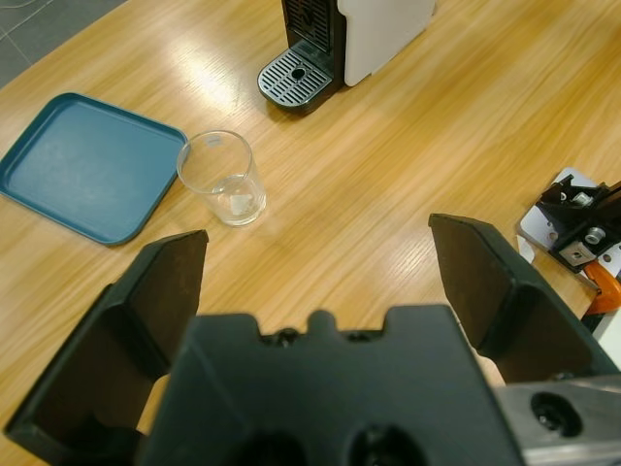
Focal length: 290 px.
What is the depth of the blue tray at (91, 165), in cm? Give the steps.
Real size ≈ 17.3 cm
Edge pixels: (60, 223), (117, 108)
Size in the image = √((117 - 60)² + (223 - 108)²) = 128 px
Depth = focal length × real size / size in the image = 290 × 17.3 / 128 = 39.2 cm
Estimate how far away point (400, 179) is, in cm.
35.4
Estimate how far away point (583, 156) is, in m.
0.35
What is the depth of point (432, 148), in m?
0.37
